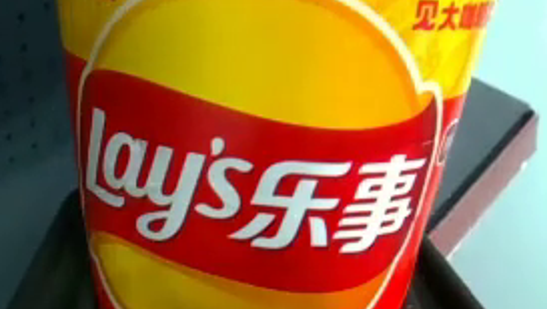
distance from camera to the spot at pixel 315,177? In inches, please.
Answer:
3.1
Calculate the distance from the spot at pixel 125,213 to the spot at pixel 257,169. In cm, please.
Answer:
2.0
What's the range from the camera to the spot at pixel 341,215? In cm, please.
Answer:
8.1
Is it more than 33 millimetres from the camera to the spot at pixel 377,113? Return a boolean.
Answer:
true
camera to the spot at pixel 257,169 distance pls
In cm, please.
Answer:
7.8
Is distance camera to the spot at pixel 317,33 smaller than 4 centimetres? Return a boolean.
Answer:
false
